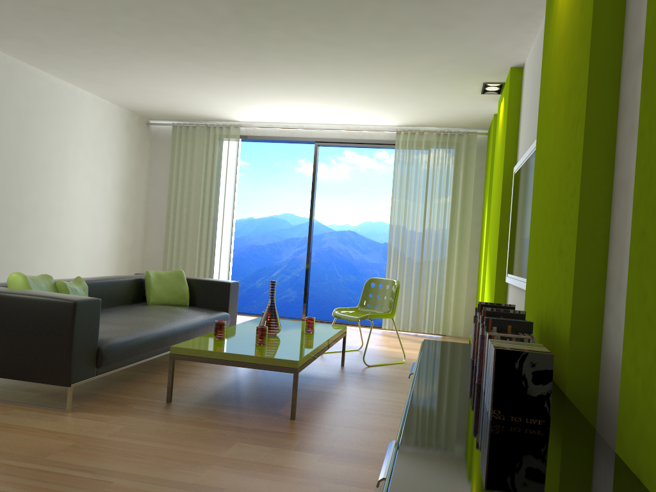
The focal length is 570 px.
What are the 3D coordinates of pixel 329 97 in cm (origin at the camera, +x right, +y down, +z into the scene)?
(2, -160, 612)

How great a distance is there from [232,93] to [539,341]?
478 centimetres

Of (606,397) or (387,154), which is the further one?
(387,154)

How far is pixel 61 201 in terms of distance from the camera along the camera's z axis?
635cm

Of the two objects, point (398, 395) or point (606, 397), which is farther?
point (398, 395)

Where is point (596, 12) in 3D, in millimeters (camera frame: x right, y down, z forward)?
(905, -786, 1913)

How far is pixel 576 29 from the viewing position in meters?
2.16

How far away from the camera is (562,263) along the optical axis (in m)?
2.11

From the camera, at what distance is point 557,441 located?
1.40m

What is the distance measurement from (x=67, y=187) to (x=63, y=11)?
2.63 meters

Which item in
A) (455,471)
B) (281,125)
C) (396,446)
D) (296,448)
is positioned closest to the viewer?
(455,471)

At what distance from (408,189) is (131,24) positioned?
3.98m

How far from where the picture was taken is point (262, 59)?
502 cm

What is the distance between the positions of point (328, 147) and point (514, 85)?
930cm

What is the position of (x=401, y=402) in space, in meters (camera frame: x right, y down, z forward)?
(0.50, 1.07, 3.86)

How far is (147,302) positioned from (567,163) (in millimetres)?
4058

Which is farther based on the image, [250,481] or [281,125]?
[281,125]

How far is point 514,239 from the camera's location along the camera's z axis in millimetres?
4257

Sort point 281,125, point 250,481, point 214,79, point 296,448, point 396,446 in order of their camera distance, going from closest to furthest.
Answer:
point 396,446, point 250,481, point 296,448, point 214,79, point 281,125

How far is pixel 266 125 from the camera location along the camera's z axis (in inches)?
307

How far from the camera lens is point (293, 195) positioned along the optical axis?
45.4 ft

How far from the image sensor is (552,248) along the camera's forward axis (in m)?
2.33

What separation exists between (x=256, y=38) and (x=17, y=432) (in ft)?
10.6
